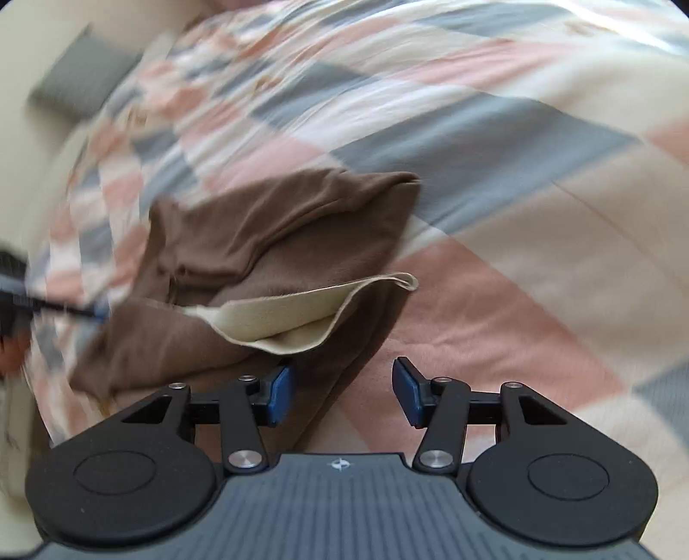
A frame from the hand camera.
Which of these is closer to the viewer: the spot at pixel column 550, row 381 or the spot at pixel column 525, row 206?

The spot at pixel column 550, row 381.

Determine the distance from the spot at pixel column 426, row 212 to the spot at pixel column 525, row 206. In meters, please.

0.064 m.

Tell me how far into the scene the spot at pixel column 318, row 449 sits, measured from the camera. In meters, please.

0.167 m.

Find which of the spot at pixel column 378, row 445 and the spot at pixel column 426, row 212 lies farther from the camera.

The spot at pixel column 426, row 212.

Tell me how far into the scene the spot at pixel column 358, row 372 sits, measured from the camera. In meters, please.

0.173 m.

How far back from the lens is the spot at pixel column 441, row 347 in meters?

0.166 m.

